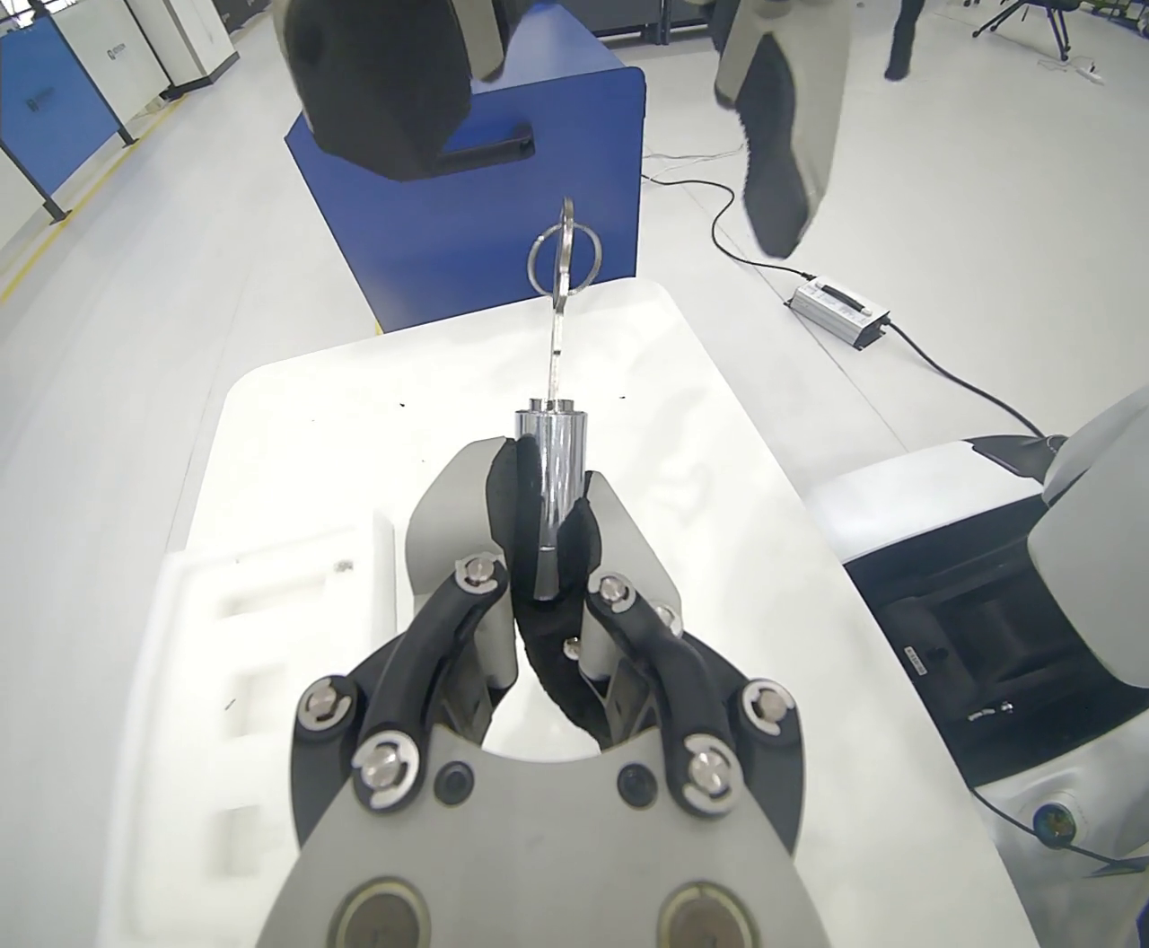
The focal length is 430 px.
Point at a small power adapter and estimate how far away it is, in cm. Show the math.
Position in the image: (828, 304)
Edges: (801, 286), (882, 335)
Size in pixels = √((882 − 801)² + (335 − 286)²) = 95 px
True size ≈ 28.2 cm
Distance = focal length × true size ÷ size in pixels = 430 × 28.2 ÷ 95 = 127.6 cm
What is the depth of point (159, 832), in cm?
26.3
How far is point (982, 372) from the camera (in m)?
1.169
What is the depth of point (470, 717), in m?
0.084
